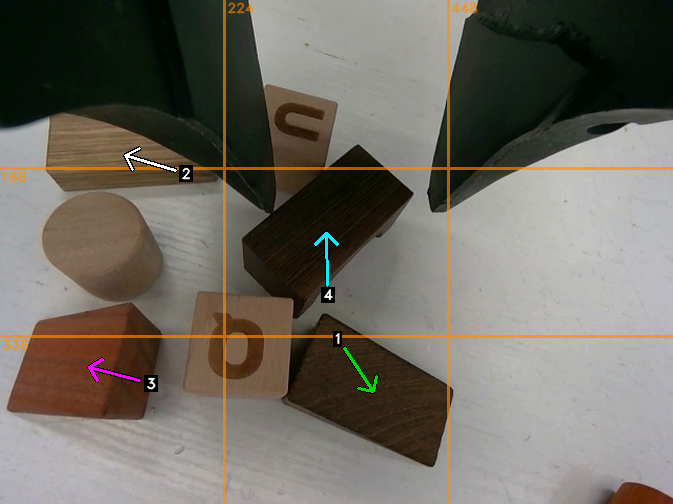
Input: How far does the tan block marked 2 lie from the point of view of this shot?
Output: About 15.7 centimeters
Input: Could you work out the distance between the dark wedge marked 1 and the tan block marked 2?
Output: About 12.7 centimeters
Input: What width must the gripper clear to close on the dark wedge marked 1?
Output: About 3.0 centimeters
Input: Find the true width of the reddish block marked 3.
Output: About 4.2 centimeters
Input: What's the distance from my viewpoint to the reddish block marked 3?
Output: About 11.0 centimeters
